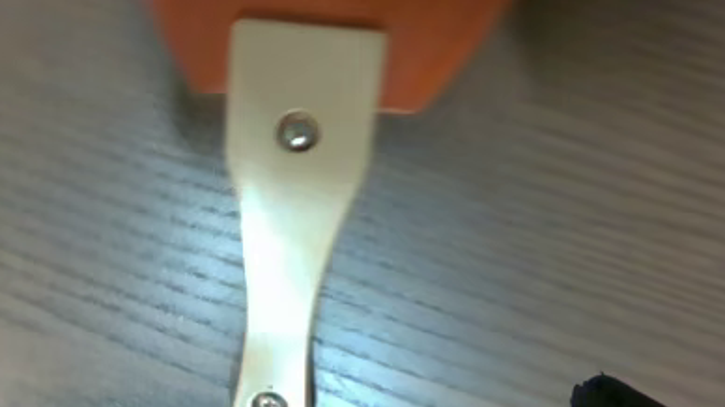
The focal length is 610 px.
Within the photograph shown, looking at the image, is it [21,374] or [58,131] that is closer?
[58,131]

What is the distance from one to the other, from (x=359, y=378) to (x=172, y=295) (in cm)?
5.9

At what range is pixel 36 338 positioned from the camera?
173 mm

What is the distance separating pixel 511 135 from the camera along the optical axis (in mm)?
158

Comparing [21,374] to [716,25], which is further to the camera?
[21,374]

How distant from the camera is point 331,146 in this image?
0.140 metres

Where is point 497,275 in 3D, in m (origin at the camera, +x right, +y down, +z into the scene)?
(0.035, 0.019, 0.169)

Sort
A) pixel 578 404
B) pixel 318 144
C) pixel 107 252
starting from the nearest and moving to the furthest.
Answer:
pixel 578 404, pixel 318 144, pixel 107 252

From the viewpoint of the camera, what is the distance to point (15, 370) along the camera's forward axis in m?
0.176

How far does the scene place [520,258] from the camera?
0.168 metres

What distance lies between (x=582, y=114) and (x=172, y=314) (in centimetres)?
12.2

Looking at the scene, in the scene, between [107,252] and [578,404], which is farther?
[107,252]

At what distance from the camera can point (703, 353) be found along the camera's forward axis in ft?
0.580

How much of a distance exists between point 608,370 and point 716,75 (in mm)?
81

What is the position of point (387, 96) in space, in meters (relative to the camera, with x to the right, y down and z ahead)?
(0.005, -0.025, 0.140)

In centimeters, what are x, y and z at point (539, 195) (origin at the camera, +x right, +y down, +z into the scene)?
(4.4, -0.2, 16.2)

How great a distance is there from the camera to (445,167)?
6.29 inches

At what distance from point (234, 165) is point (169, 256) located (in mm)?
42

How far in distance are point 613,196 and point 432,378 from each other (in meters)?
0.069

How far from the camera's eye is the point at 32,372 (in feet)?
0.578

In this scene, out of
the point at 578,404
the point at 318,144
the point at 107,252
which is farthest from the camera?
the point at 107,252

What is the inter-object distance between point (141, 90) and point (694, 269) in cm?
15.1

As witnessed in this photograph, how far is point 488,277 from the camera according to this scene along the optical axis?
0.169m
